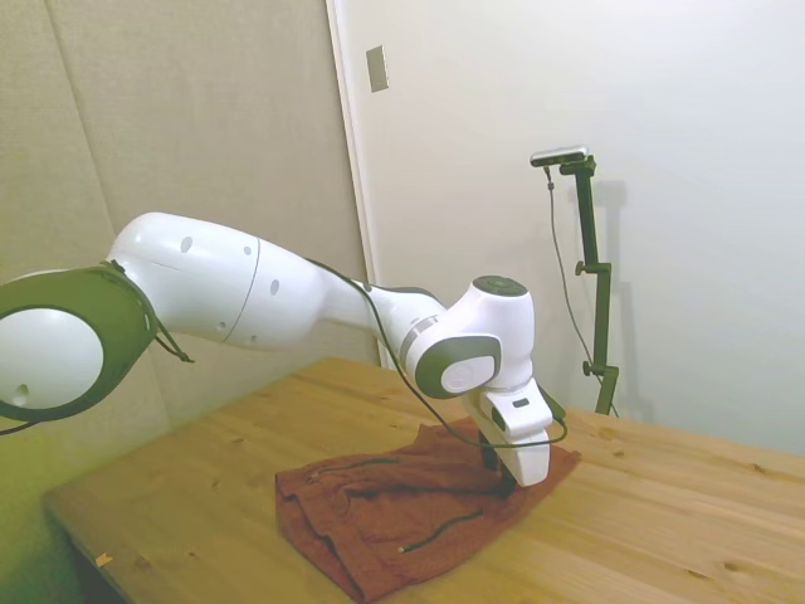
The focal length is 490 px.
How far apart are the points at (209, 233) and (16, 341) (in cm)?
16.4
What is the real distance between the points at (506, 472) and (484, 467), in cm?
8.6
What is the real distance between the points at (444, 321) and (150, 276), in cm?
31.6
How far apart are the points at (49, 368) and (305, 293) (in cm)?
20.3
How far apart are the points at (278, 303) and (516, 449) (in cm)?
35.3
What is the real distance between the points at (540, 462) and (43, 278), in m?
0.549
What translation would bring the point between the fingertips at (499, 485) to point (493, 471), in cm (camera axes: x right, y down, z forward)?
-0.6, -1.5, 1.9
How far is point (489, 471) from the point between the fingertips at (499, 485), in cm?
2.6
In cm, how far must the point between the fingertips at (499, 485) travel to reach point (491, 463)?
3.4
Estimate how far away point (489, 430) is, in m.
0.699
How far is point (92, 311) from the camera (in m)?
0.339
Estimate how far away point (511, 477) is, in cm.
69.9
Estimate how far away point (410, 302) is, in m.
0.641
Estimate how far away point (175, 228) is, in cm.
41.5
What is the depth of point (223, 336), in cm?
44.6
